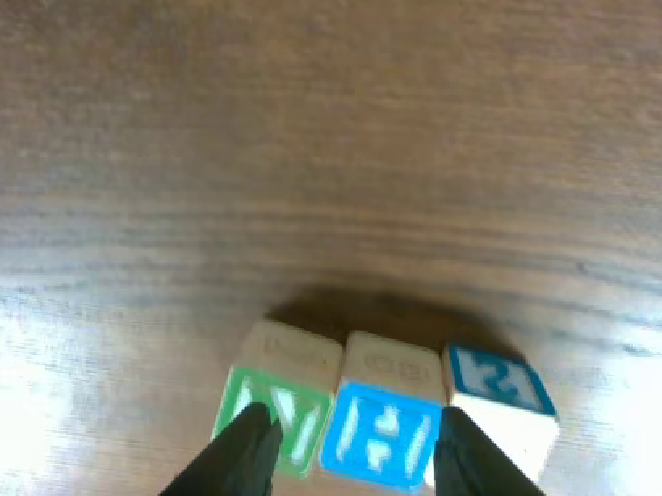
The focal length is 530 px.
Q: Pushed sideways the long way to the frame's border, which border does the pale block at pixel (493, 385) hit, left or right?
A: left
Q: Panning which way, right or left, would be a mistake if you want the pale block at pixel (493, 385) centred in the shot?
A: left
